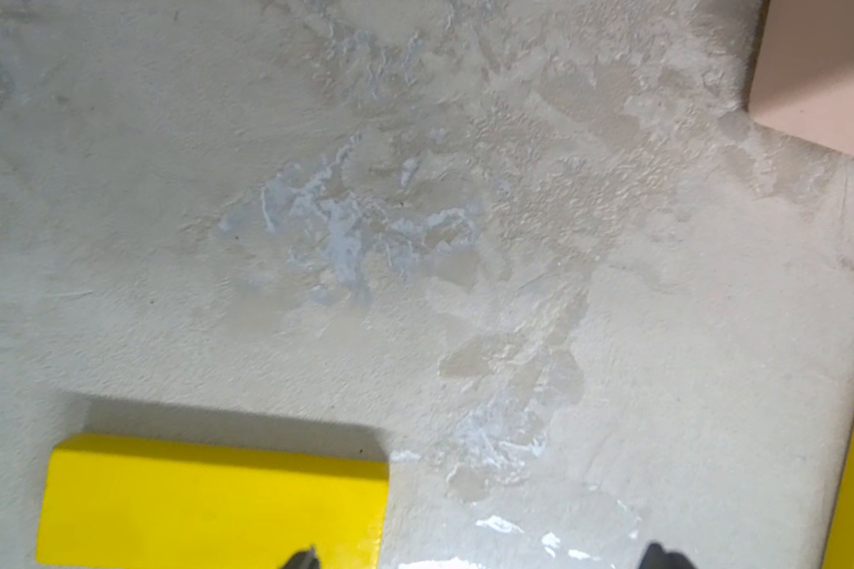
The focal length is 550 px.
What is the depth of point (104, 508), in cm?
14.9
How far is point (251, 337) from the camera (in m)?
0.170
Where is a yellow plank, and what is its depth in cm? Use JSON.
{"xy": [146, 503], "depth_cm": 15.1}
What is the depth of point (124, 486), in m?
0.150
